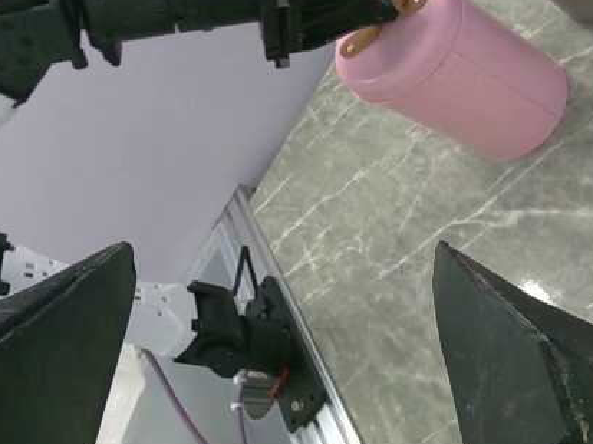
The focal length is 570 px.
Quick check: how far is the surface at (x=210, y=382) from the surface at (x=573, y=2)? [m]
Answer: Roughly 0.67 m.
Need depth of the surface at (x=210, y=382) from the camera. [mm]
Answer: About 833 mm.
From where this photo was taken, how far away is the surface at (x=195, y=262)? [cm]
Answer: The surface at (x=195, y=262) sits about 96 cm away.
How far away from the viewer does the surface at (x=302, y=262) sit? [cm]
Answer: The depth is 72 cm.
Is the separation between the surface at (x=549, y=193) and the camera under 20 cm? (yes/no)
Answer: No.
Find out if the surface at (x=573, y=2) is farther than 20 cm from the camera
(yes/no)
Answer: Yes.
